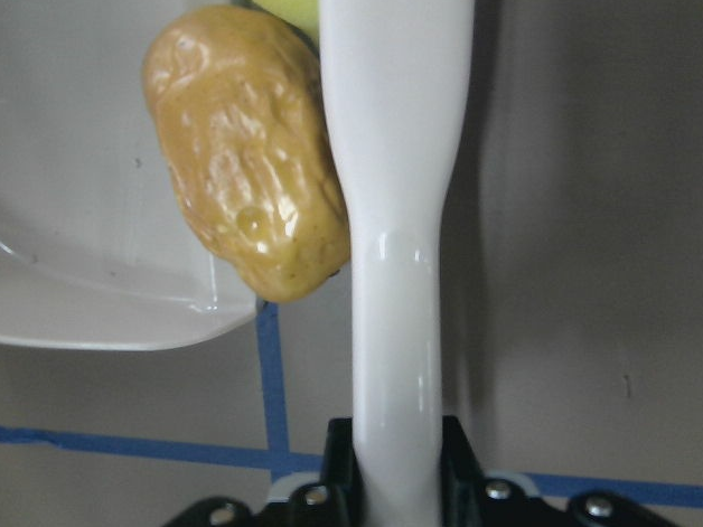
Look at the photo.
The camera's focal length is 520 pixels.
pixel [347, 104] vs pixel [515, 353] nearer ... Pixel [347, 104]
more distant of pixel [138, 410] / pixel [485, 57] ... Pixel [138, 410]
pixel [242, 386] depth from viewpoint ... 226 millimeters
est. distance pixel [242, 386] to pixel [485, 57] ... 163 millimeters
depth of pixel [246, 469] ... 236 millimeters
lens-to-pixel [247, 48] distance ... 151 millimeters
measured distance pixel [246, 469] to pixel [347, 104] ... 174 millimeters
